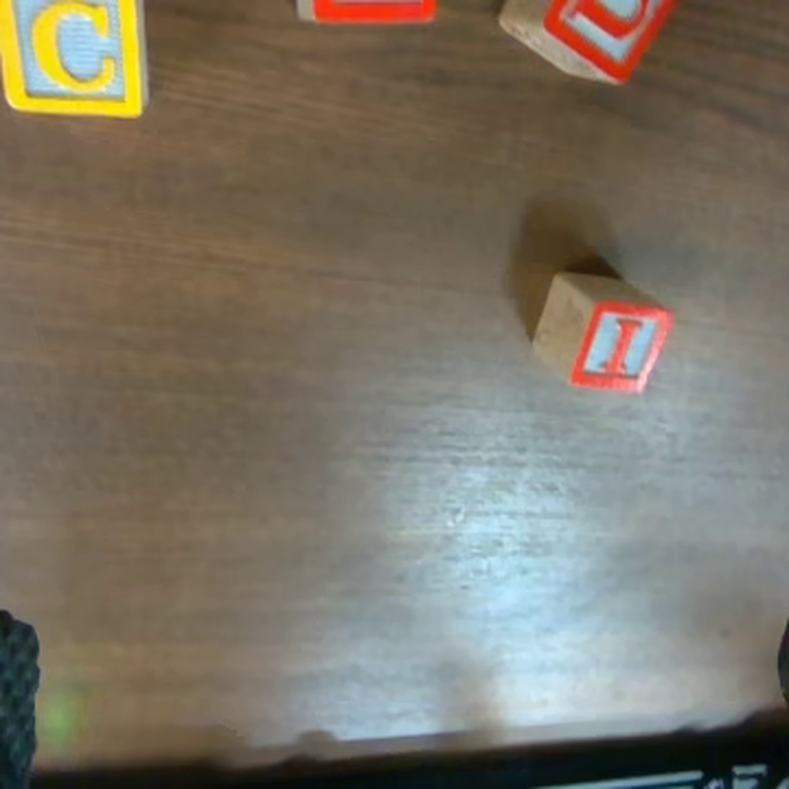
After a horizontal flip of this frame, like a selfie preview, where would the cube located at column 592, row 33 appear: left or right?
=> left
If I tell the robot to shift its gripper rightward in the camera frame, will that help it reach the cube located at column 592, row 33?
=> yes
